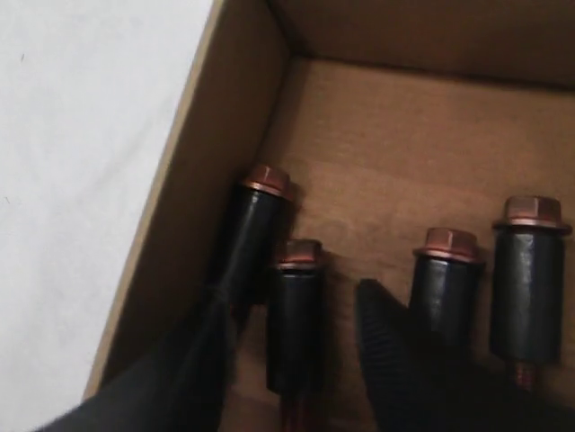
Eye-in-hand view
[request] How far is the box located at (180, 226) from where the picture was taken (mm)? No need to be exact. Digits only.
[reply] 121
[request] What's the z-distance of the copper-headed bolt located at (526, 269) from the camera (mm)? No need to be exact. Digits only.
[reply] 125
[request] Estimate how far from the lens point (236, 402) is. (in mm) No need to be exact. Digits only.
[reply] 145
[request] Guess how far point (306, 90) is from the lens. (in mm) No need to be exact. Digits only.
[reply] 165
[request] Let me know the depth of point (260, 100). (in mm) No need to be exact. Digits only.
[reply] 152
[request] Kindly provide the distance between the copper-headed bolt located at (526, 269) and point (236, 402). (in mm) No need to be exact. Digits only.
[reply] 98
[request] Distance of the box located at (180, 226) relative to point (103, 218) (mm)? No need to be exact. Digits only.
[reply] 80
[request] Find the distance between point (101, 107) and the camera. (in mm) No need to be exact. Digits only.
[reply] 201
